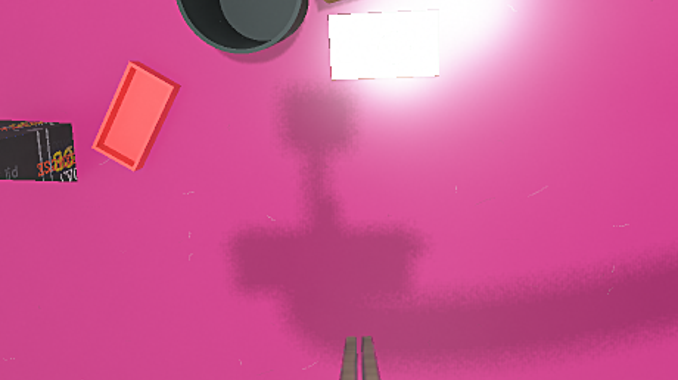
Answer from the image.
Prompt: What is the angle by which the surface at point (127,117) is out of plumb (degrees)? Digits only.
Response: 90

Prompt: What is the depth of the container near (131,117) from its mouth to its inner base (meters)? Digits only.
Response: 0.011

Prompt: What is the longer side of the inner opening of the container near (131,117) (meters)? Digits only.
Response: 0.070

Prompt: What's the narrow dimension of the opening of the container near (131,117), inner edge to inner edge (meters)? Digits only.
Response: 0.032

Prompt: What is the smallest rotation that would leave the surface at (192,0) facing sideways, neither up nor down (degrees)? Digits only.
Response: 6

